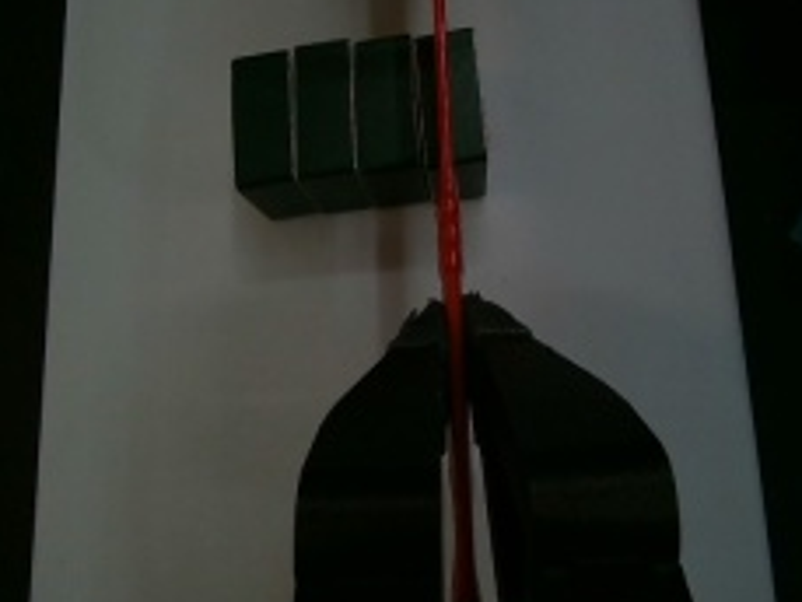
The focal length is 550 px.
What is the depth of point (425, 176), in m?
0.191
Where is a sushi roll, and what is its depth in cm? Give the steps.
Pixel: (341, 120)
Endpoints: (297, 130), (356, 123)
Span in pixels = √((356 - 297)² + (130 - 123)²) = 59 px
True span ≈ 2.0 cm
Distance = focal length · true span / span in pixels = 550 · 2.0 / 59 = 18.6 cm
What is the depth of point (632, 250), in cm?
20.8
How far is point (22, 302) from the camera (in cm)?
22.1
